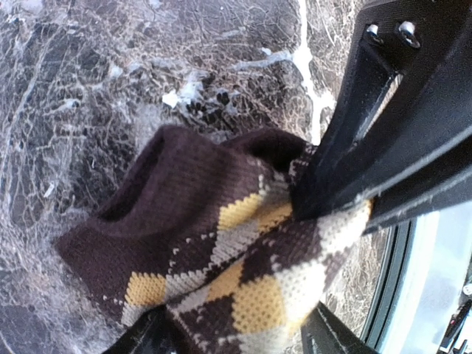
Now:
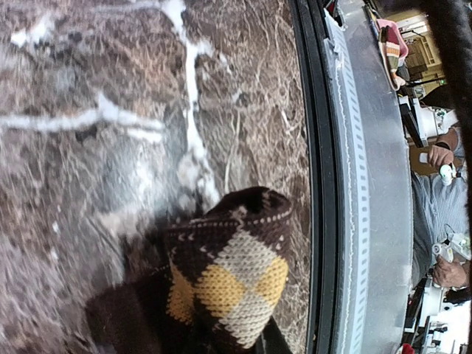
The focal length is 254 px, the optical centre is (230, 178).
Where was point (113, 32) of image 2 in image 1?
[257, 90]
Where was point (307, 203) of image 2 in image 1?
[386, 233]
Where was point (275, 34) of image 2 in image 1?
hidden
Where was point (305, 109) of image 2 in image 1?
hidden
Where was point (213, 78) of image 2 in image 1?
hidden
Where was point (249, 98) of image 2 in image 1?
hidden
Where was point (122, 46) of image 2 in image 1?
[265, 105]
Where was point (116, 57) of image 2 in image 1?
[261, 117]
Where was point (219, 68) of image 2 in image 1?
hidden
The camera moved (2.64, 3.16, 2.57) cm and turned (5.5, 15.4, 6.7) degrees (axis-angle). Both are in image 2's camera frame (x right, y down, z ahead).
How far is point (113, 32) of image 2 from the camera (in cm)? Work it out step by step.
Match in image 1: (257, 90)
Lens distortion: too large to triangulate
Depth by eye ≈ 8.5 cm
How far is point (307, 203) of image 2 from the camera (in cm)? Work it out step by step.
Match in image 1: (386, 233)
Lens distortion: too large to triangulate
Depth by eye ≈ 16.4 cm
